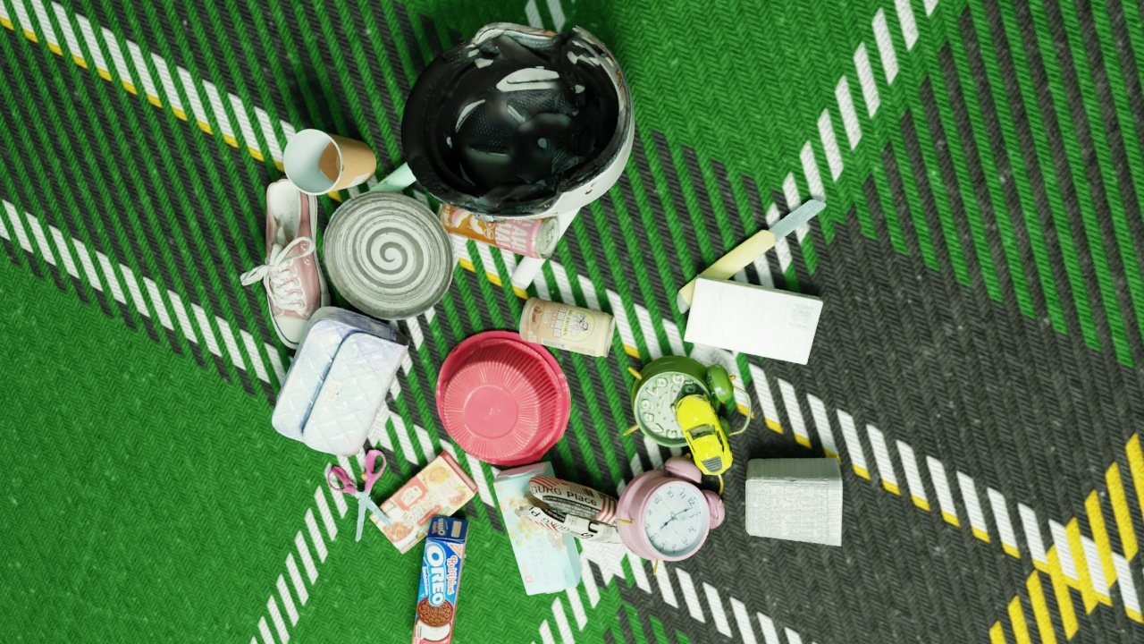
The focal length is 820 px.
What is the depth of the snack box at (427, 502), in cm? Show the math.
Edge pixels: (386, 537), (463, 470)
Actual size parallel to the image plane: about 14.7 cm
Apparent size = sqrt((463 - 386)^2 + (537 - 470)^2) = 102 px
Depth = focal length * actual size / apparent size = 820 * 14.7 / 102 = 118.2 cm
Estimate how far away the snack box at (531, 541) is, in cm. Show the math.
Edge pixels: (519, 467), (558, 592)
Actual size parallel to the image plane: about 18.0 cm
Apparent size = sqrt((558 - 519)^2 + (592 - 467)^2) = 131 px
Depth = focal length * actual size / apparent size = 820 * 18.0 / 131 = 112.7 cm
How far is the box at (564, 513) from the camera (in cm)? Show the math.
Edge pixels: (520, 507), (622, 540)
Actual size parallel to the image plane: about 14.1 cm
Apparent size = sqrt((622 - 520)^2 + (540 - 507)^2) = 107 px
Depth = focal length * actual size / apparent size = 820 * 14.1 / 107 = 108.1 cm
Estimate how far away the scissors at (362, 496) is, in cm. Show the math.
Edge pixels: (332, 464), (360, 540)
Actual size parallel to the image plane: about 11.6 cm
Apparent size = sqrt((360 - 332)^2 + (540 - 464)^2) = 81 px
Depth = focal length * actual size / apparent size = 820 * 11.6 / 81 = 117.4 cm
